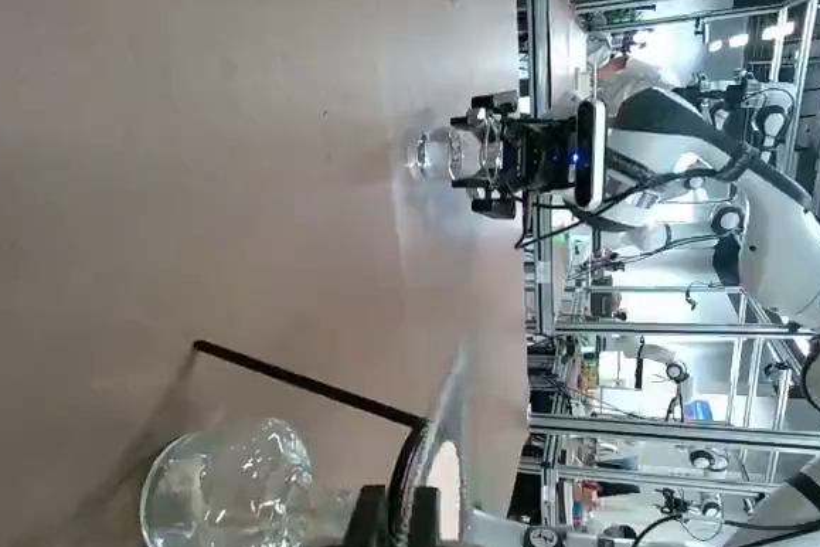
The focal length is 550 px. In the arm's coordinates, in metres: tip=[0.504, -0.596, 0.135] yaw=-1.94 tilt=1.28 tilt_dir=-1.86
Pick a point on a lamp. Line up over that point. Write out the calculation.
Lamp: pixel (225, 491)
Where the gripper would land: (50, 471)
Gap right in the picture ~ 0.051 m
Gap up in the picture ~ -0.019 m
Picture right, in the arm's axes = (cos(yaw), sin(yaw)) = (cos(-1.94), sin(-1.94)) = (-0.361, -0.933)
Picture up, in the arm's axes = (-sin(yaw), cos(yaw)) = (0.933, -0.361)
Move = gap right * picture right + gap up * picture up = 0.051 * (-0.361, -0.933) + (-0.019) * (0.933, -0.361) = (-0.036, -0.041) m
New position = tip + move = (0.504, -0.596) + (-0.036, -0.041) = (0.468, -0.637) m
Distance to move = sqrt((-0.036)**2 + (-0.041)**2) = 0.055 m
Lined up already (within 0.02 m)? 0.055 >= 0.02, so no
